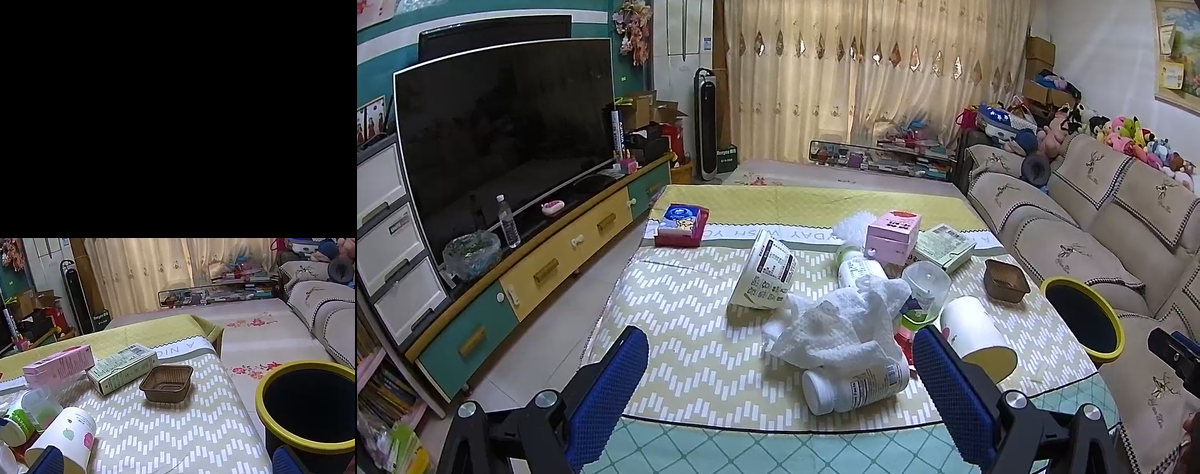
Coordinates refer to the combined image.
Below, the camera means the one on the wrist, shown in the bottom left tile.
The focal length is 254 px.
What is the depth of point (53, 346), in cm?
64.6
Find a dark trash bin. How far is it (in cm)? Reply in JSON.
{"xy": [318, 405], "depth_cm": 48.2}
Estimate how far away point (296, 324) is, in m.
1.81
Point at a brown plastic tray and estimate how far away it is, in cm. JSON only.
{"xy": [168, 383], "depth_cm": 39.1}
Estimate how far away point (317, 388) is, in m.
0.47
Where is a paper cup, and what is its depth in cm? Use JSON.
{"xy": [66, 441], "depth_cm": 26.4}
